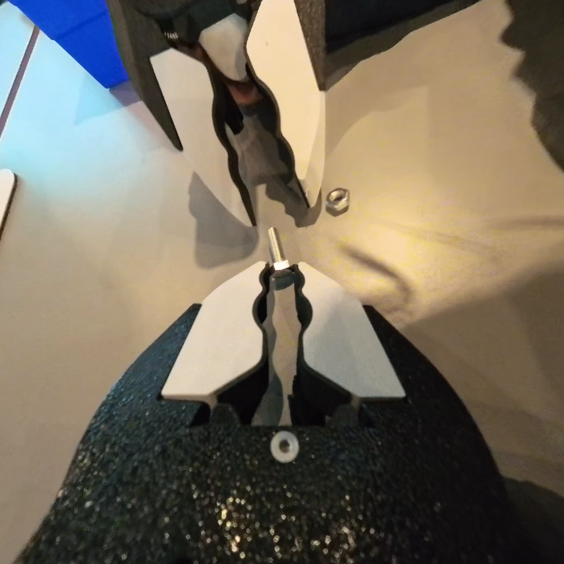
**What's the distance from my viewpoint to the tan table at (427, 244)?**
0.134 m

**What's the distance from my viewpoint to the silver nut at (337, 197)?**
0.157 m

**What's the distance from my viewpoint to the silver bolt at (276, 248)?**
0.139 m

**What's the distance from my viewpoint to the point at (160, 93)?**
0.120 m

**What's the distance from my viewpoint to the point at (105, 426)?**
0.056 m

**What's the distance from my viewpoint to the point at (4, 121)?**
0.324 m

